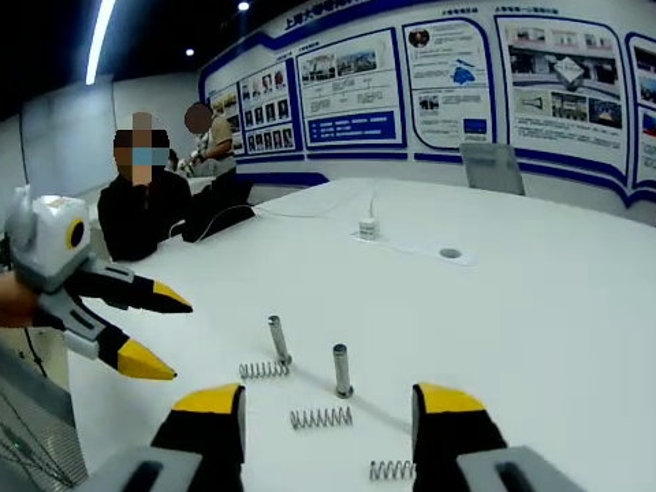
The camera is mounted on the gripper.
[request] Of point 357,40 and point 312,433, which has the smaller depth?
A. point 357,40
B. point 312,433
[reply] B
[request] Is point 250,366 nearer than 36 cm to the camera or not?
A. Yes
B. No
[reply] A
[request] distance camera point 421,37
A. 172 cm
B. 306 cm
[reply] A
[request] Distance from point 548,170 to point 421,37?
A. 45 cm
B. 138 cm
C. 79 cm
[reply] B
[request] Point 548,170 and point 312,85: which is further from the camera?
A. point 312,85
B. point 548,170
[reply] A
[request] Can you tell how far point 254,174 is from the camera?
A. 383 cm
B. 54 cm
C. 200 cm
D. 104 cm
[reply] A
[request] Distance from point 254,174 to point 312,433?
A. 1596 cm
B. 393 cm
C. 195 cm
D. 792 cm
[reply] B
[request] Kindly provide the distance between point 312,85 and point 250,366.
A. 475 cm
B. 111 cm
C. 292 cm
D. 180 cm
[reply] C
